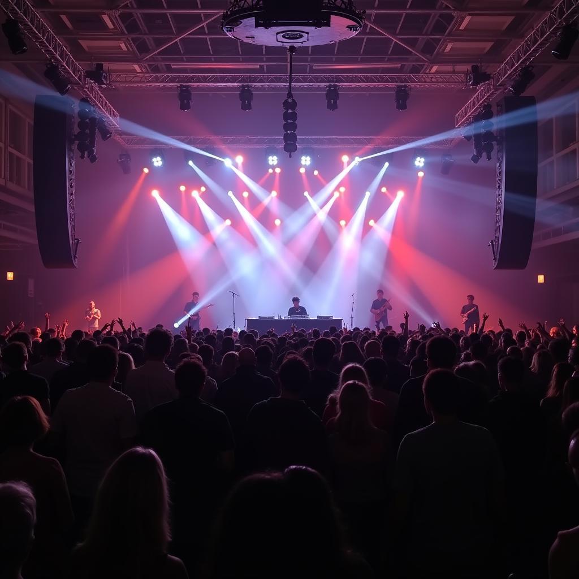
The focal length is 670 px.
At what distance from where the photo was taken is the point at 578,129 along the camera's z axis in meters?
17.1

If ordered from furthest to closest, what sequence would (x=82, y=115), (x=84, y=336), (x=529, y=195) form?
(x=82, y=115), (x=529, y=195), (x=84, y=336)

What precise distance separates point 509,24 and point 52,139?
400 inches

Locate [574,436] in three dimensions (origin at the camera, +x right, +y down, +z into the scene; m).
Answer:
(1.03, 0.53, 2.44)

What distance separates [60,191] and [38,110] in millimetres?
1542

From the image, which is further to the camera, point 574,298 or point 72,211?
point 574,298

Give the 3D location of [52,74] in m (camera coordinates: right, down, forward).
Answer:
(-4.83, -4.39, 13.77)

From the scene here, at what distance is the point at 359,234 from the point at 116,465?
865 inches

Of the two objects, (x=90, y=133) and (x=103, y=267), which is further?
(x=103, y=267)

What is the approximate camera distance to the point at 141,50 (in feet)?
57.5

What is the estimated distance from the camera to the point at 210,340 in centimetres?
1003

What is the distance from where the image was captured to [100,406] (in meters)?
4.04

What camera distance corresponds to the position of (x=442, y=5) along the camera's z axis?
1424 cm

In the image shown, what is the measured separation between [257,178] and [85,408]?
19.9 m

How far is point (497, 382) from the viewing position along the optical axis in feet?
22.5

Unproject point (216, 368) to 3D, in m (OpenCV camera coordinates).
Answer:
(-0.83, 0.90, 7.67)

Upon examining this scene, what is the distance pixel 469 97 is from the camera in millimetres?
21875

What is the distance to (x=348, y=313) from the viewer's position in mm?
23859

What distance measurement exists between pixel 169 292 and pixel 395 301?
7953 millimetres

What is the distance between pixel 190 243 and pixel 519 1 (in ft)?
45.3

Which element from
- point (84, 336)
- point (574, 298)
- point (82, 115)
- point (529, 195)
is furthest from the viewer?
point (574, 298)

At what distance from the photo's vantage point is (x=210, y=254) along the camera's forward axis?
23.9 metres
